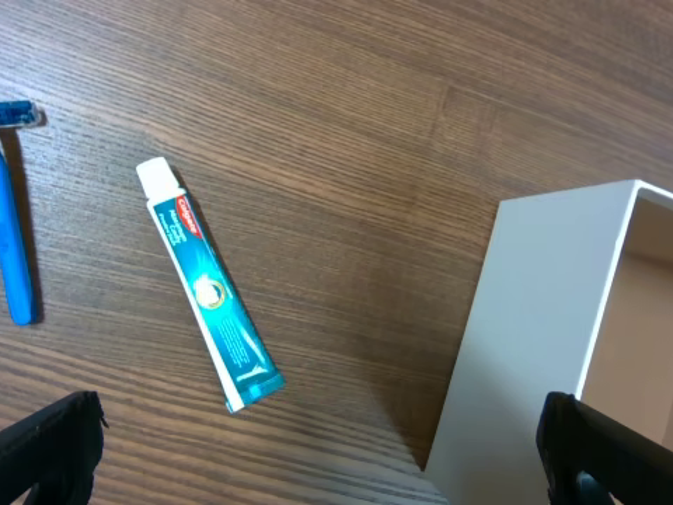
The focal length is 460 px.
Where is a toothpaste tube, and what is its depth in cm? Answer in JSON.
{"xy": [248, 373], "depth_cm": 25.6}
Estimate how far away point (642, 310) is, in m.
0.325
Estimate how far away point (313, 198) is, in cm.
27.1
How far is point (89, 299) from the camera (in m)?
0.244
